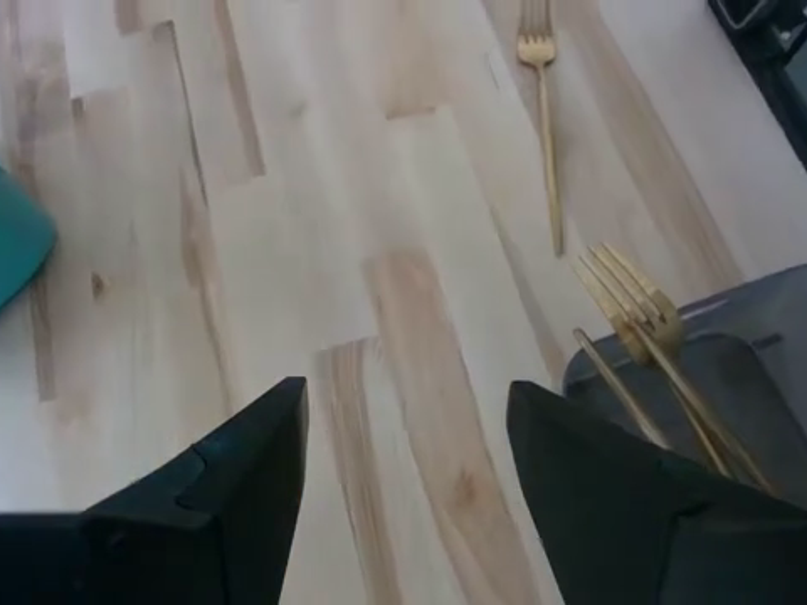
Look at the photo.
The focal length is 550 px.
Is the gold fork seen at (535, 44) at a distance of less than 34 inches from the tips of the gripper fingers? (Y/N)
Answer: Y
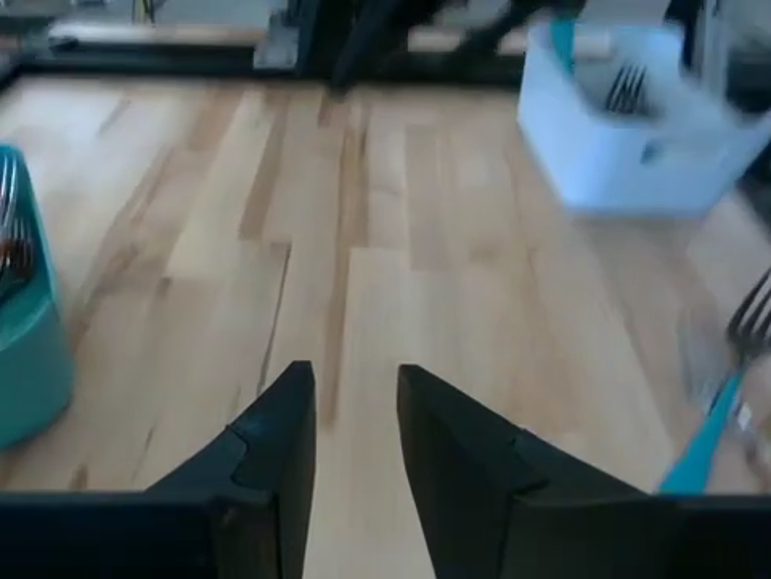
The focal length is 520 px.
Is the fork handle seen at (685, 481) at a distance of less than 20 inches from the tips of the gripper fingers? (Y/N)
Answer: Y
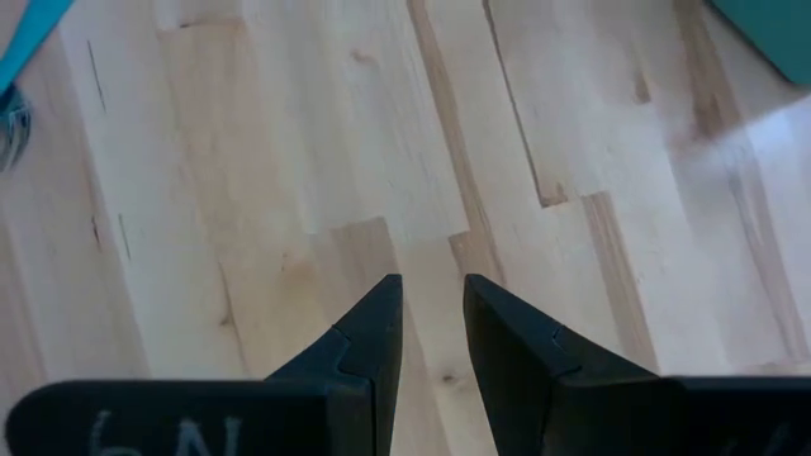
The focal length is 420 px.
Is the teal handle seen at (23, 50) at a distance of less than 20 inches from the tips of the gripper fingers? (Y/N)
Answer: Y
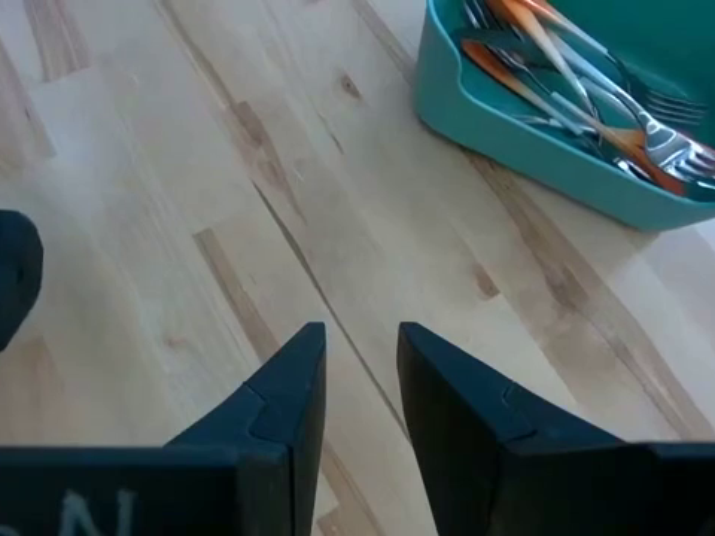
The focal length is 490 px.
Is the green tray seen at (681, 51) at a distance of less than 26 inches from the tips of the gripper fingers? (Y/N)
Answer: Y
